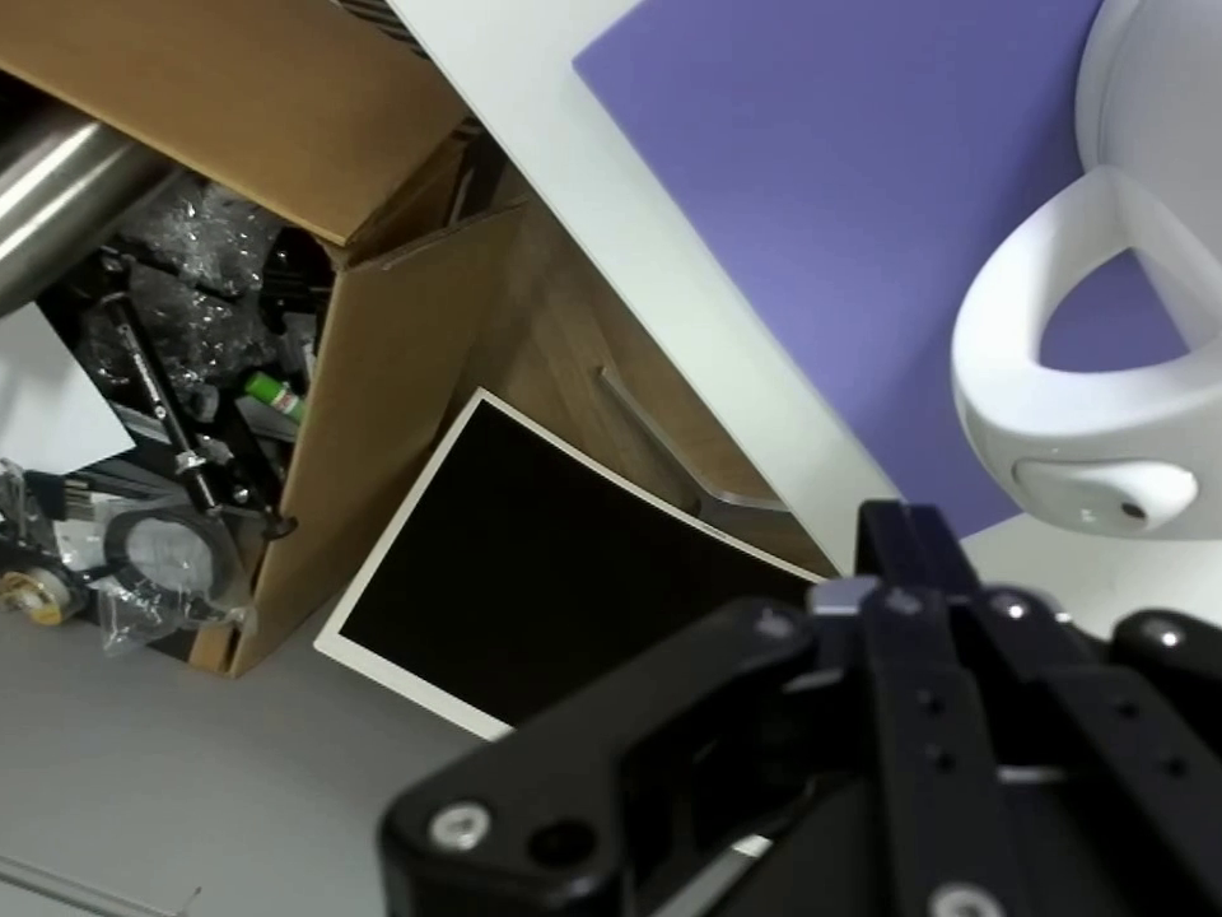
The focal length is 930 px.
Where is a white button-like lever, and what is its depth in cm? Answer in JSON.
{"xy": [1108, 498], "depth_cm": 19.2}
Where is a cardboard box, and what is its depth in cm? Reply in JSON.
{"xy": [265, 87], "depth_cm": 68.8}
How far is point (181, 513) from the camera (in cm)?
81.7
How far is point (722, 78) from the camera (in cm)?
32.0
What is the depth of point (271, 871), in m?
0.855
